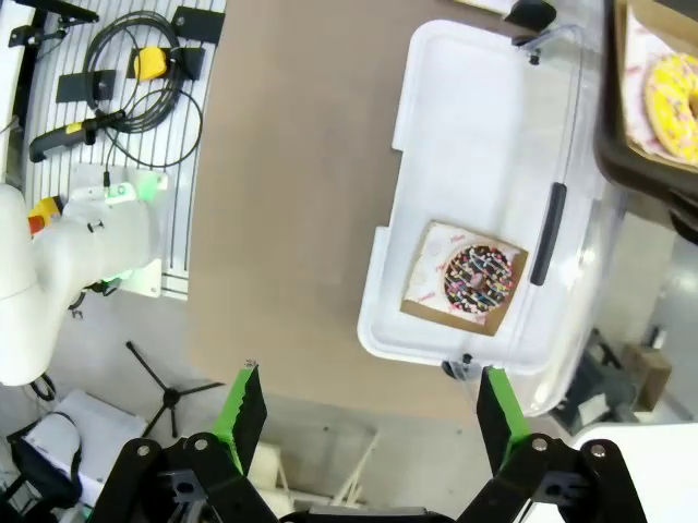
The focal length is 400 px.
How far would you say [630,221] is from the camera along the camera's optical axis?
136.5cm

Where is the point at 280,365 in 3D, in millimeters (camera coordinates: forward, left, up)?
(576, 104, -144)

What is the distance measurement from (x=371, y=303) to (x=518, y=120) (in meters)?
0.314

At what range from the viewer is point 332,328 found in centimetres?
55.6

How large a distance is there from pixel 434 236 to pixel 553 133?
0.730 ft

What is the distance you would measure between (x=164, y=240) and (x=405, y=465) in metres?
1.559

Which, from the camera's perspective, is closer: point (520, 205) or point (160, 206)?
point (520, 205)

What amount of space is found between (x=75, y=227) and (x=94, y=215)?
2.17 inches

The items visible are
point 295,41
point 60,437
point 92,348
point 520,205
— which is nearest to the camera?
point 295,41

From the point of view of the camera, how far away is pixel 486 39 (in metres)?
0.419

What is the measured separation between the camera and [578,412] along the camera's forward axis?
114.6 cm

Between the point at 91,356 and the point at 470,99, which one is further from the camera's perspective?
the point at 91,356

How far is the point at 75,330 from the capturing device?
1587mm

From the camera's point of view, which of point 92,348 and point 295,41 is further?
point 92,348

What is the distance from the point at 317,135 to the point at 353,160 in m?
0.057

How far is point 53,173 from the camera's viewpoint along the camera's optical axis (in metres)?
0.638

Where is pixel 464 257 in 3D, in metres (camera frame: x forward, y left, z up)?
(0.486, -0.144, 0.015)

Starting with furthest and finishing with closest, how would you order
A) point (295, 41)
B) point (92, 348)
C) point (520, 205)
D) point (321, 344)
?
1. point (92, 348)
2. point (321, 344)
3. point (520, 205)
4. point (295, 41)

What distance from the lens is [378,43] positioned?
0.450m

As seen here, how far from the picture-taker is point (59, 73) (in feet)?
1.907

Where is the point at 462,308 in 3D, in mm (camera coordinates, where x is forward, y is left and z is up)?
(508, -149, -52)

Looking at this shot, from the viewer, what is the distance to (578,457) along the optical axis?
82 millimetres

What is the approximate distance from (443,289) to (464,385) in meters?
0.168
